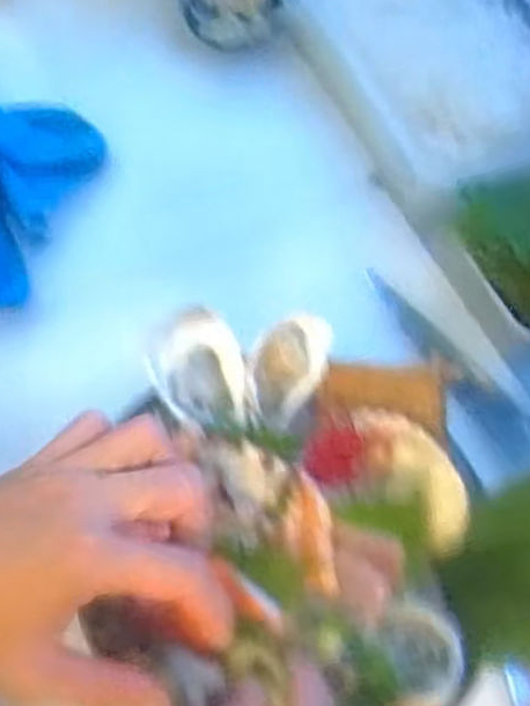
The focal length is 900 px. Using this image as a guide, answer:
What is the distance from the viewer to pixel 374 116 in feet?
2.183

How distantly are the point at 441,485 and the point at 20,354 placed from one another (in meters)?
0.286

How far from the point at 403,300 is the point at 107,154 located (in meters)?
0.235

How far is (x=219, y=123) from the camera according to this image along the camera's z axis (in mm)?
667

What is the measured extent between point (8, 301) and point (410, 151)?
30.2cm

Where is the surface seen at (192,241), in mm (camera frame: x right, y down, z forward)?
(-52, -80, 642)

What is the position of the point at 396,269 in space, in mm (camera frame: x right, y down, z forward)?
(90, -58, 644)

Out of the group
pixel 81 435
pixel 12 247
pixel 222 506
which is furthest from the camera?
pixel 12 247

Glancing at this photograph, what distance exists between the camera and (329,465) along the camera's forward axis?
18.99 inches

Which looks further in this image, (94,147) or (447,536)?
(94,147)

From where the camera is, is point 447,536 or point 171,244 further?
point 171,244

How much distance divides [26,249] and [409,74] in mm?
305

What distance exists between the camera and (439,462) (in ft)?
1.526

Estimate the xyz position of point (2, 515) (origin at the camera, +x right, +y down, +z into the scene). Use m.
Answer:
(-0.107, 0.066, 0.356)

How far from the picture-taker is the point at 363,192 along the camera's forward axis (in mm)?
657

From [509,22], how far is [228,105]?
21.4 cm

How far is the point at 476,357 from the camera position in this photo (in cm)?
63.3

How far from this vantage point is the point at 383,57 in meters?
0.677

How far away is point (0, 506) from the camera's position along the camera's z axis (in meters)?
0.360

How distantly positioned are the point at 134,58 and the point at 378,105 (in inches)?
7.22

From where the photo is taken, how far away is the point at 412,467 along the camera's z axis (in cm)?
46.7

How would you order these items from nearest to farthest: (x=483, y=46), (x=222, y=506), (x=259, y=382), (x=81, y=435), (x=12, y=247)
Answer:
(x=81, y=435) → (x=222, y=506) → (x=259, y=382) → (x=12, y=247) → (x=483, y=46)

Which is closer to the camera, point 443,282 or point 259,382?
point 259,382
